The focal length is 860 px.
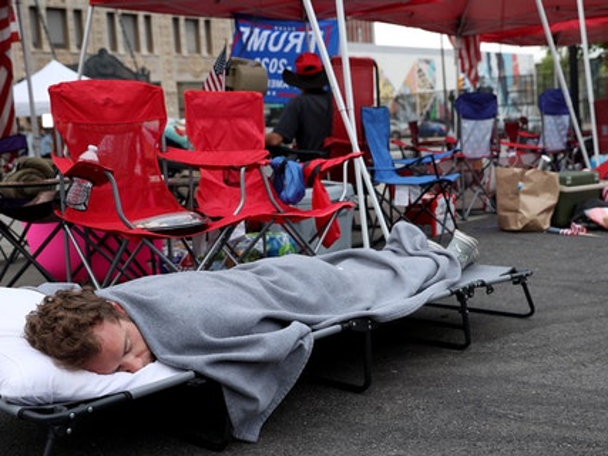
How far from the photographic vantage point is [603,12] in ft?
38.1

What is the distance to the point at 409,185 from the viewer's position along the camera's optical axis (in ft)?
22.1

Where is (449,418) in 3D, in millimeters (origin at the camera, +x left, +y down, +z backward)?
(-507, 663, -2984)

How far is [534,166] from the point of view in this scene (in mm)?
10220

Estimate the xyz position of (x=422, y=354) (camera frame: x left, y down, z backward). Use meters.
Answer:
(-0.53, 0.56, -3.81)

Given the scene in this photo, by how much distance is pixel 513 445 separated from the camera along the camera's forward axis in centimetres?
271

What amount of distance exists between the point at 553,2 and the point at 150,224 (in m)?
8.22

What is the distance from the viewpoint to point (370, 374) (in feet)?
11.0

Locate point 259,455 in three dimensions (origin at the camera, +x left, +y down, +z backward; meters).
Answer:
(0.14, 0.72, -2.74)

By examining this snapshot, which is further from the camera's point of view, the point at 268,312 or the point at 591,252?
the point at 591,252

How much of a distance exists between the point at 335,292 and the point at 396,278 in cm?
42

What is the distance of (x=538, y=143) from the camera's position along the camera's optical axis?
1223 centimetres

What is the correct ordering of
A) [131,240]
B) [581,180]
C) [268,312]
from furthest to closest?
[581,180]
[131,240]
[268,312]

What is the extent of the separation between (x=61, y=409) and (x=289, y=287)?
1060mm

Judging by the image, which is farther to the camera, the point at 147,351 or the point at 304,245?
the point at 304,245

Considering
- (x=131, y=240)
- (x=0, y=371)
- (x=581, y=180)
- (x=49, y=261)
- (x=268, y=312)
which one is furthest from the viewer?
(x=581, y=180)

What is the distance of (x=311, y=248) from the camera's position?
16.2 feet

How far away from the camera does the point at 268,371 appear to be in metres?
2.93

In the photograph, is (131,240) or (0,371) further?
(131,240)

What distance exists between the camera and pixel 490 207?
9.20 meters

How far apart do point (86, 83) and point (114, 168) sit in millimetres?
520

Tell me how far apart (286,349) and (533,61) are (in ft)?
157

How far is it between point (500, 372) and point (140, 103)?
284cm
